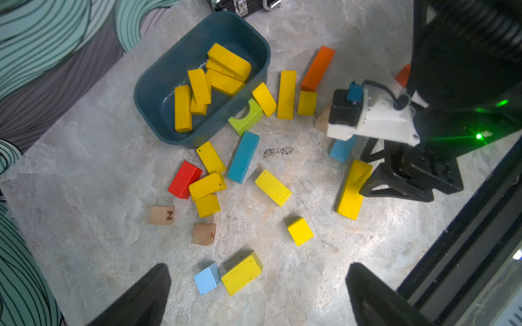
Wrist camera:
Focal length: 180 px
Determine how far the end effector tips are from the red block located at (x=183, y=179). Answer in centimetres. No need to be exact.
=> approx. 26 cm
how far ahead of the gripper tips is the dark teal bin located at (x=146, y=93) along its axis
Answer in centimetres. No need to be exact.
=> approx. 30 cm
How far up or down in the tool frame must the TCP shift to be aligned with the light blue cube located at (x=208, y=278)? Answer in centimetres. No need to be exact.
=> down: 19 cm
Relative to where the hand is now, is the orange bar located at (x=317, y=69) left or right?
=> right
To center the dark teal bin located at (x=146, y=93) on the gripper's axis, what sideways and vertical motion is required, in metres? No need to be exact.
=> left: 0.21 m / up: 0.04 m
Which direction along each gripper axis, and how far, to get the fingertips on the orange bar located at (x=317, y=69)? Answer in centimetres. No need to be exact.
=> right: 11 cm / up: 8 cm / forward: 32 cm
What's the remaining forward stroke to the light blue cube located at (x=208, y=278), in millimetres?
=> approx. 116 mm
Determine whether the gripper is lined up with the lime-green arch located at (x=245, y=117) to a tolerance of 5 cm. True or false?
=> true
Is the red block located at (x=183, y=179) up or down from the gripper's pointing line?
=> down
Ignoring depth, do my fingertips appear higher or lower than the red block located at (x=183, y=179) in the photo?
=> lower
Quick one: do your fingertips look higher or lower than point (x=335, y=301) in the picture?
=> higher
